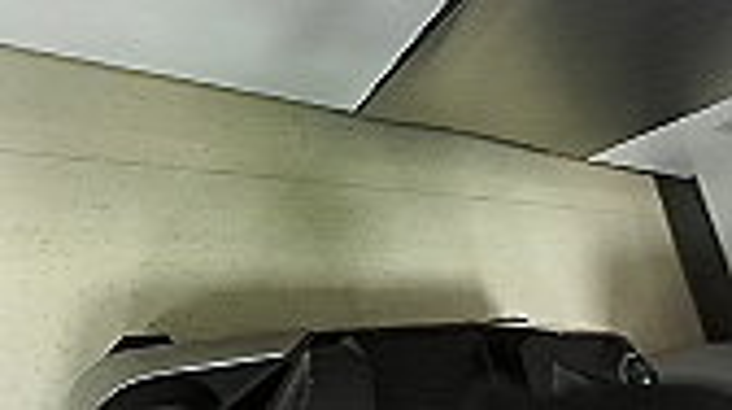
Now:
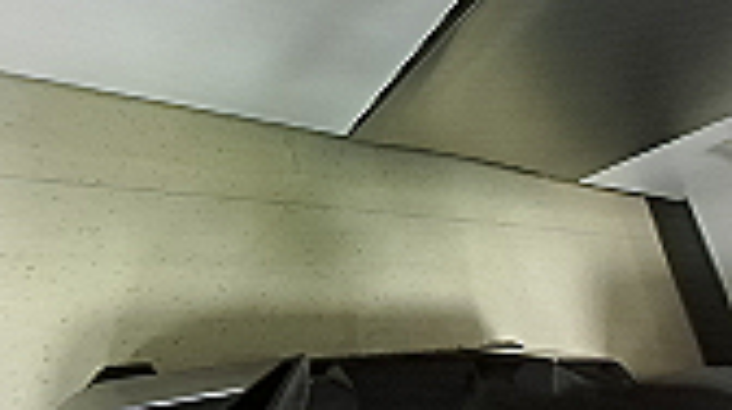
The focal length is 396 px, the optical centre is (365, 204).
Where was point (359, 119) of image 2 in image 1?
[368, 97]
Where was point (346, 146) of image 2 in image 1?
[354, 123]
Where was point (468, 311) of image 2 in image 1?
[474, 287]
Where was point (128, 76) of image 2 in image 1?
[137, 50]
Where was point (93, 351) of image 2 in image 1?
[111, 322]
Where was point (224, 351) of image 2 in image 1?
[237, 323]
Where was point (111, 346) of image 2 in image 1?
[128, 318]
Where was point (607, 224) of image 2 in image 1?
[614, 202]
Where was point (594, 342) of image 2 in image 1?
[599, 316]
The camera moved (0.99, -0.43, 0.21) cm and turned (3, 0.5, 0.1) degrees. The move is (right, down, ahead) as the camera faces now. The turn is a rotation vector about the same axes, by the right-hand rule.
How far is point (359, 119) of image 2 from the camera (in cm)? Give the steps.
Match in image 1: (368, 97)
Lens distortion: small
Without the rotation = (368, 97) rotated by (-3, -0.5, -0.1) degrees = (364, 119)
Parallax in x = 364 - 359 = 5 px, too small to triangulate
Depth by eye ≈ 65.3 cm
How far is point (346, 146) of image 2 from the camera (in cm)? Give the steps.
Match in image 1: (354, 123)
Lens distortion: small
Without the rotation = (354, 123) rotated by (-3, -0.5, -0.1) degrees = (351, 144)
Parallax in x = 351 - 346 = 5 px, too small to triangulate
Depth by eye ≈ 80.7 cm
